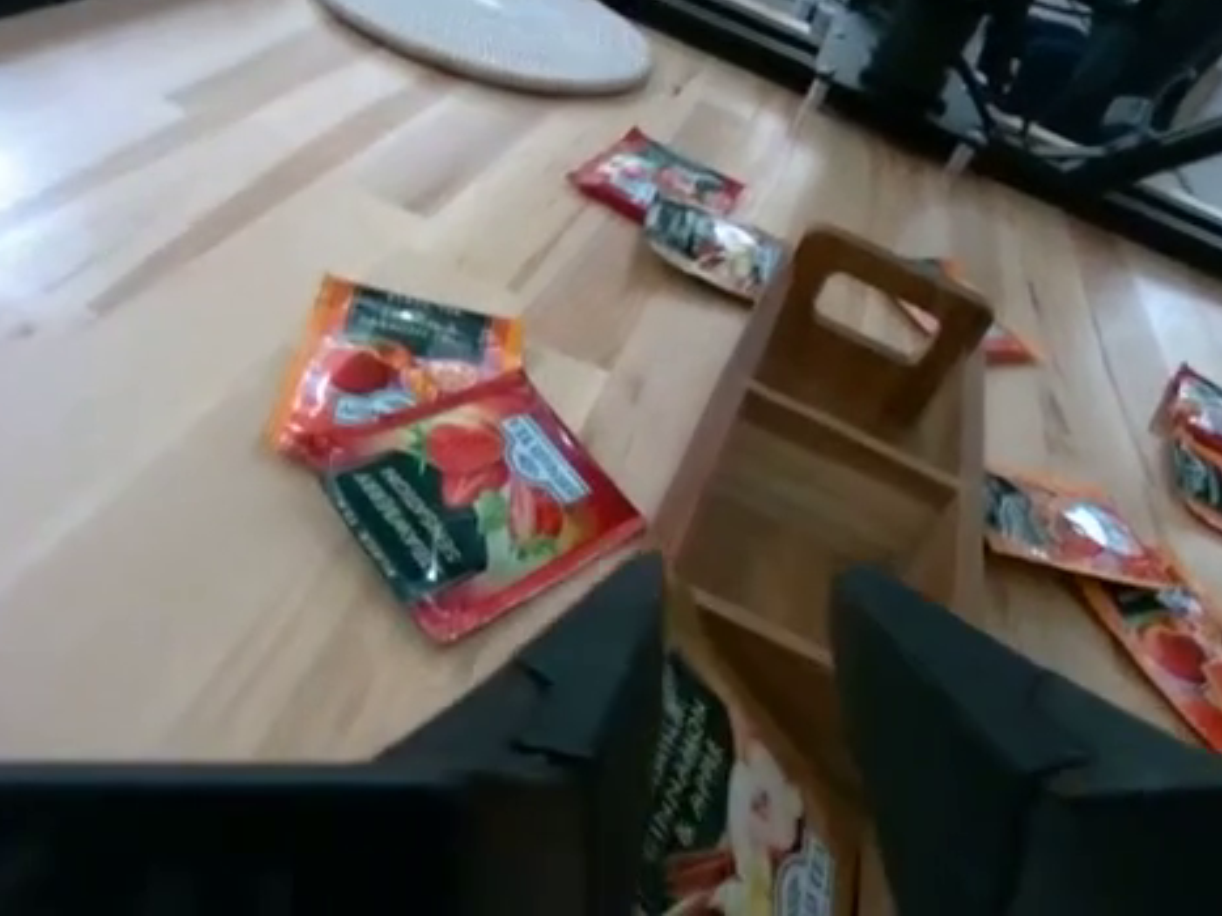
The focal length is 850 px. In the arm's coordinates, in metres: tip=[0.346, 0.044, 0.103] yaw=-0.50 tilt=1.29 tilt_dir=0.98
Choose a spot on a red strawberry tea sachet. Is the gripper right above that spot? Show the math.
Red strawberry tea sachet: at (1058, 527)
Going straight down, the gripper lands: below the image
Error right in the image ≈ 0.152 m
Error up in the image ≈ 0.149 m
Image right, in the arm's axes = (cos(yaw), sin(yaw)) = (cos(-0.50), sin(-0.50)) = (0.878, -0.479)
Image up, in the arm's axes = (-sin(yaw), cos(yaw)) = (0.479, 0.878)
Move = error right × image right + error up × image up = 0.152 × (0.878, -0.479) + 0.149 × (0.479, 0.878) = (0.205, 0.058) m
Target = tip + move = (0.346, 0.044) + (0.205, 0.058) = (0.551, 0.102) m
Distance to move = √(0.205² + 0.058²) = 0.213 m
Lined up (within 0.02 m)? 0.213 ≥ 0.02, so no
